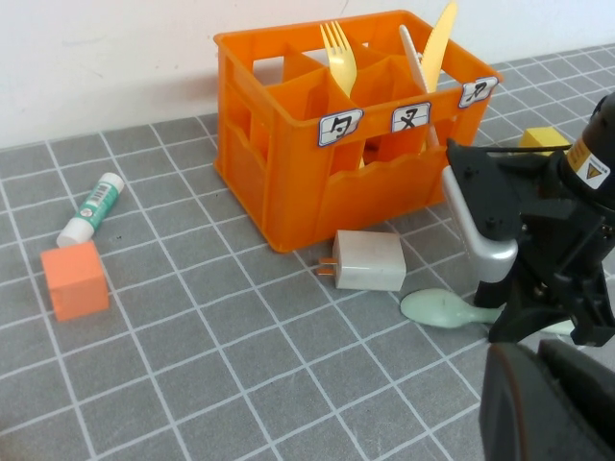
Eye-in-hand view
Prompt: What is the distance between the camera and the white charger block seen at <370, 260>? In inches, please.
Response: Approximately 18.4 inches.

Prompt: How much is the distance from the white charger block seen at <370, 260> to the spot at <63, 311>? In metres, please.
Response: approx 0.232 metres

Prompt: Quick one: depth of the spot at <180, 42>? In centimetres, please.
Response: Depth: 56.9 centimetres.

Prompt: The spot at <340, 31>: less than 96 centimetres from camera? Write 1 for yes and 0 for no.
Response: 1

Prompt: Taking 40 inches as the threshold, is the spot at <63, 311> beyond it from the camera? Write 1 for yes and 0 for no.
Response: 0

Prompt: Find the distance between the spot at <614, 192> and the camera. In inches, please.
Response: Maybe 12.8 inches.

